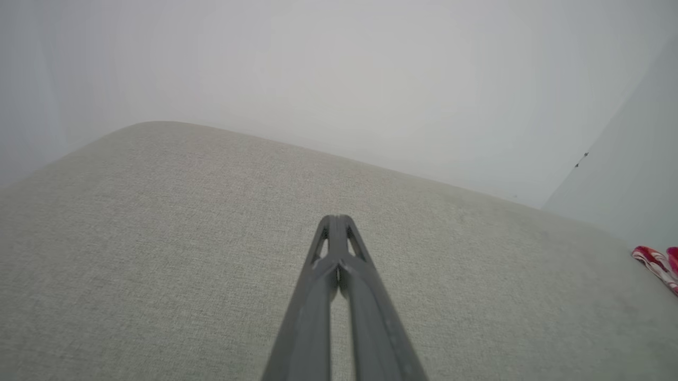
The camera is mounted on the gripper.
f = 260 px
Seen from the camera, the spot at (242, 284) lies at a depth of 0.21 meters.
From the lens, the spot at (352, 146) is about 0.65 meters away.
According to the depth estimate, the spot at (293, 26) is 0.52 meters from the camera.
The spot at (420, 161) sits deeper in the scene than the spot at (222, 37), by 0.15 meters.
